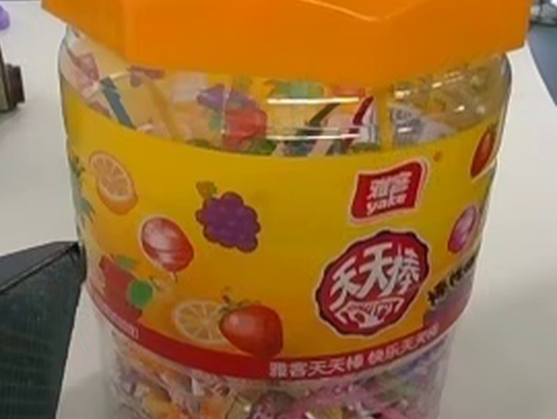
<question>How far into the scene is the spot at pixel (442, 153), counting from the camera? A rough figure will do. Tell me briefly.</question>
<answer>I'd say 20 centimeters.</answer>
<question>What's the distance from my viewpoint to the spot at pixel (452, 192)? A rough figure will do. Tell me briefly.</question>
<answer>The spot at pixel (452, 192) sits about 21 centimeters away.</answer>
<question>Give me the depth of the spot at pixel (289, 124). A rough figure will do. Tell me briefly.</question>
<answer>18 centimeters or so.</answer>
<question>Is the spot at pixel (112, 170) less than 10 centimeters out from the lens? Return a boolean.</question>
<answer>False</answer>
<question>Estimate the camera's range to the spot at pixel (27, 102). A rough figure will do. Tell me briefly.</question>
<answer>It's about 53 centimeters away.</answer>
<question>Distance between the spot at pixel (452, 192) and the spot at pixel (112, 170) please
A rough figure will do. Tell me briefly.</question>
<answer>It comes to 9 centimeters.</answer>
